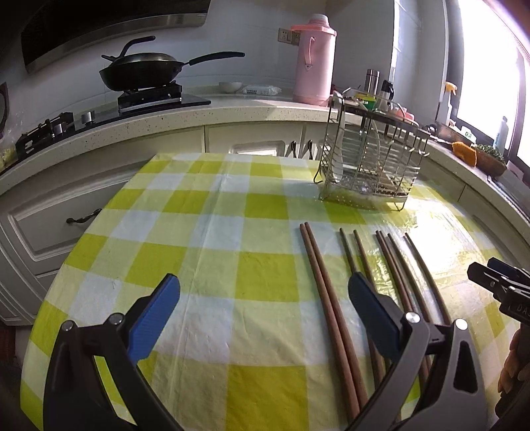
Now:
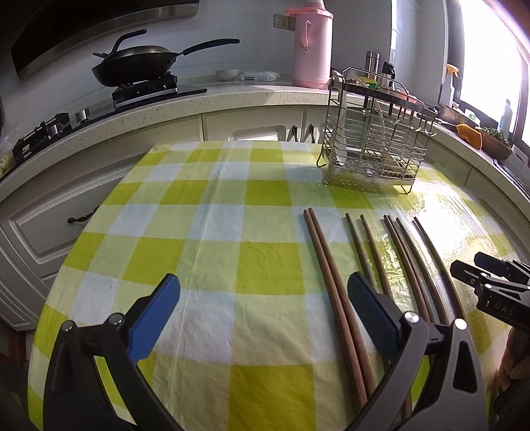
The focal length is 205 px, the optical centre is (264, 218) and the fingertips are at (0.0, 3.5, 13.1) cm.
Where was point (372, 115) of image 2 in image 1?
[368, 135]
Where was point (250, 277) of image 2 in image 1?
[248, 284]
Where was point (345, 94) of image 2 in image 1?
[344, 114]
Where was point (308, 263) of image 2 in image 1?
[303, 273]
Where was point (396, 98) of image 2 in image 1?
[392, 119]
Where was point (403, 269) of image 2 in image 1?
[393, 281]
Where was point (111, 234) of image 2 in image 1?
[113, 237]
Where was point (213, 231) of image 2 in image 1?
[214, 240]
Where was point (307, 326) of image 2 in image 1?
[301, 331]
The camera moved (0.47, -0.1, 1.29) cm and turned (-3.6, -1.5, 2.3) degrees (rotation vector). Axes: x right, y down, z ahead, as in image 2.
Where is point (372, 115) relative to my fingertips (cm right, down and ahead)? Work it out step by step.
In image 1: (368, 135)
Lens distortion: too large to triangulate
Estimated depth ~ 19.9 cm
Right of the camera ~ 13.0 cm
Down from the camera ~ -12.4 cm
Offset = (right, down, depth) - fingertips = (13.0, -12.4, 19.9) - (0.0, 3.5, 13.1) = (13.0, -15.9, 6.8) cm
If I closed now, would that point be between the fingertips? no
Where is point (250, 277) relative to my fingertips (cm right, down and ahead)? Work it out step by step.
In image 1: (248, 284)
Lens distortion: small
Corrected for the turn = (248, 284) rotated by (3.6, 1.5, -2.3) degrees = (256, 270)
Disparity in y = 270 - 277 = -7 px, too small to triangulate
Estimated depth ~ 16.8 cm
Right of the camera ~ -1.2 cm
Down from the camera ~ 5.0 cm
Offset = (right, down, depth) - fingertips = (-1.2, 5.0, 16.8) - (0.0, 3.5, 13.1) = (-1.2, 1.5, 3.7) cm
If I closed now, would that point be between the fingertips? no
